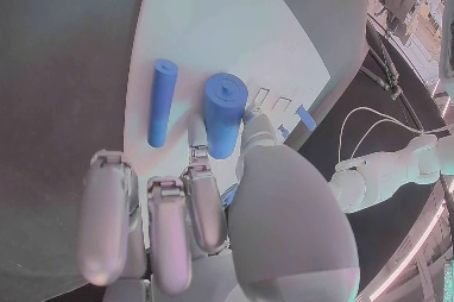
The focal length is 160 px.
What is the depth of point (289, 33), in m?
0.133
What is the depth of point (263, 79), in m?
0.156
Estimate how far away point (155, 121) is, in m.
0.094
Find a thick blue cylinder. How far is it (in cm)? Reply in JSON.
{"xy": [164, 70], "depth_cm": 7.6}
